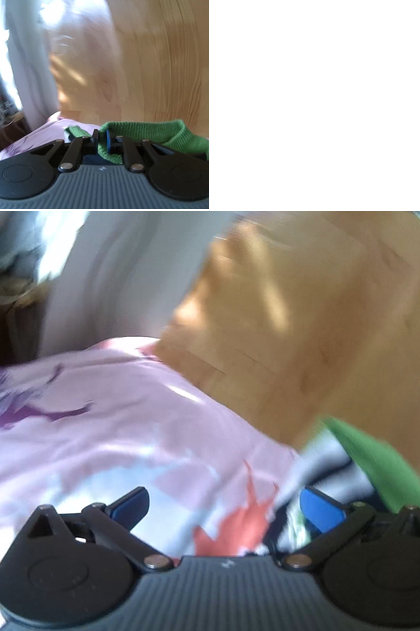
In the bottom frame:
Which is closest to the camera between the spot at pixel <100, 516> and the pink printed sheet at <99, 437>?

spot at pixel <100, 516>

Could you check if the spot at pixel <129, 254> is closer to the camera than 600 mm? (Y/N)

Y

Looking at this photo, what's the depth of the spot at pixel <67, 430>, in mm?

195

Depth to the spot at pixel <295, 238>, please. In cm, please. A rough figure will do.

29

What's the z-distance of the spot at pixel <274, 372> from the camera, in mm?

394

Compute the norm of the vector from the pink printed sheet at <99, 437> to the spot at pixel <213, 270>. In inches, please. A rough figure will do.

13

